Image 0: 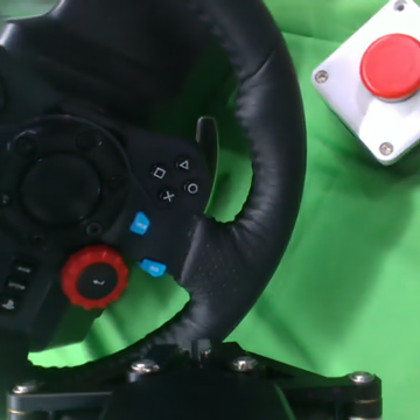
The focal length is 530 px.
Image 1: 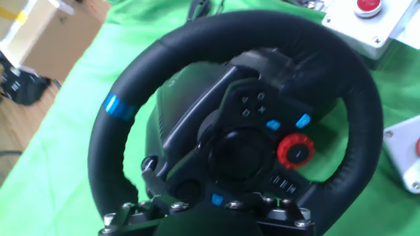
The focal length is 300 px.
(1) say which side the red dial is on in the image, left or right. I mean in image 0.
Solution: left
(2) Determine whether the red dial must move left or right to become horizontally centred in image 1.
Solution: left
